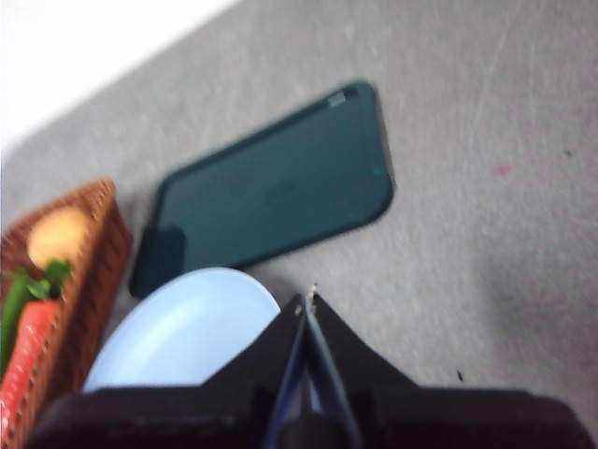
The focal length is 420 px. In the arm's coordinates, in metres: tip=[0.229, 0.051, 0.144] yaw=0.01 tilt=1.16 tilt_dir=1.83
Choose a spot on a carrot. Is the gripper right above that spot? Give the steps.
Carrot: pixel (29, 331)
Going straight down, the gripper lands at: (441, 441)
Gap right in the image ≈ -0.321 m
Gap up in the image ≈ 0.112 m
Image right, in the arm's axes = (cos(yaw), sin(yaw)) = (cos(0.01), sin(0.01)) = (1.000, 0.010)
Image up, in the arm's axes = (-sin(yaw), cos(yaw)) = (-0.010, 1.000)
Move = gap right * image right + gap up * image up = -0.321 * (1.000, 0.010) + 0.112 * (-0.010, 1.000) = (-0.322, 0.109) m
Target = tip + move = (0.229, 0.051) + (-0.322, 0.109) = (-0.093, 0.160) m
Distance to move = sqrt((-0.322)^2 + 0.109^2) = 0.340 m
Lined up (within 0.02 m)? 0.340 >= 0.02, so no
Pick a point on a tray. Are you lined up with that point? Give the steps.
Tray: pixel (271, 201)
Going straight down, the gripper lands at: (441, 441)
Gap right in the image ≈ -0.102 m
Gap up in the image ≈ 0.199 m
Image right, in the arm's axes = (cos(yaw), sin(yaw)) = (cos(0.01), sin(0.01)) = (1.000, 0.010)
Image up, in the arm's axes = (-sin(yaw), cos(yaw)) = (-0.010, 1.000)
Move = gap right * image right + gap up * image up = -0.102 * (1.000, 0.010) + 0.199 * (-0.010, 1.000) = (-0.104, 0.198) m
Target = tip + move = (0.229, 0.051) + (-0.104, 0.198) = (0.125, 0.249) m
Distance to move = sqrt((-0.104)^2 + 0.198^2) = 0.224 m
Lined up (within 0.02 m)? 0.224 >= 0.02, so no
